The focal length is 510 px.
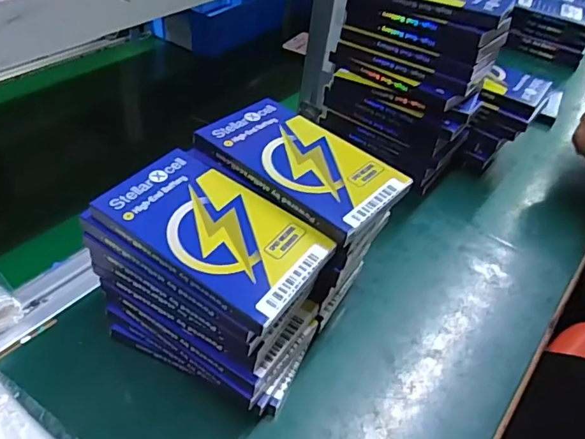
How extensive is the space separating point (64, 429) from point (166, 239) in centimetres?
14.2

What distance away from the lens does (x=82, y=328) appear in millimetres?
376

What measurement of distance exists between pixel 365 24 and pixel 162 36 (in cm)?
37.8

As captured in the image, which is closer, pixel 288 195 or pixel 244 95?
pixel 288 195

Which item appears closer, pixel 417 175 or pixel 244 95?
pixel 417 175

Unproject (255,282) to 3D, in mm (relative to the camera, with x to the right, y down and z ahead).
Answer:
(-21, 35, 283)

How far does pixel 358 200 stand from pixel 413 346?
5.90 inches

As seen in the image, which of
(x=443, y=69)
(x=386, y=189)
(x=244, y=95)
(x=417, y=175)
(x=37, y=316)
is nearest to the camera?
(x=386, y=189)

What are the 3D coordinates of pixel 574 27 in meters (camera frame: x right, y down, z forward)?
(0.434, -0.296, 0.799)

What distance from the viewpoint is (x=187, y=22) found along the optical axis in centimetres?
69.3

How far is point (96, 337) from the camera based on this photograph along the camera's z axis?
0.372 m

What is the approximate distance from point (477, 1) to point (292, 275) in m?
0.321

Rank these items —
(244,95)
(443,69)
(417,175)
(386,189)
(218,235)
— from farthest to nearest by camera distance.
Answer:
(244,95) → (417,175) → (443,69) → (386,189) → (218,235)

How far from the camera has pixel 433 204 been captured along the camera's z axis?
0.530 m

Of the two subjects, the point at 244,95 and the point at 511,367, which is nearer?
the point at 511,367

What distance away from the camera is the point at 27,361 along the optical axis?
351 millimetres

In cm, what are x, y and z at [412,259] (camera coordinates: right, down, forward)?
(11.0, 3.7, 47.1)

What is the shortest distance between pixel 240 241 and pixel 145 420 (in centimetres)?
14.1

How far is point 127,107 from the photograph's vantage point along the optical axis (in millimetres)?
833

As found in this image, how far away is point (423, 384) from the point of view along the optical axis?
376mm

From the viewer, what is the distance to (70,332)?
373 millimetres

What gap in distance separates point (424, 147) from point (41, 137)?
0.526 m

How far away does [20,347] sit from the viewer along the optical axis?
0.360 metres
